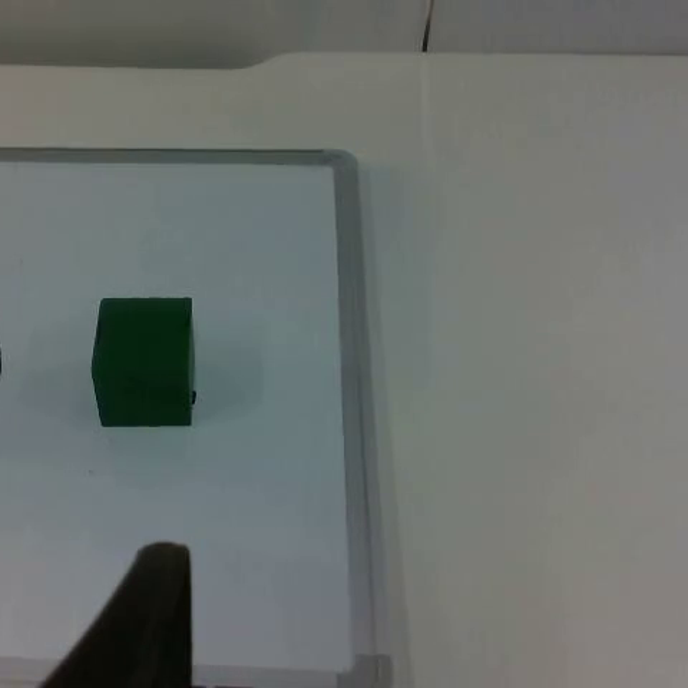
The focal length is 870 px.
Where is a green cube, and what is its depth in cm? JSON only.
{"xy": [145, 340], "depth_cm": 44.6}
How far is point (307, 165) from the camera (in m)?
0.62
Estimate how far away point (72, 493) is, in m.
0.45
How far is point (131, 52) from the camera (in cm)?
75.9
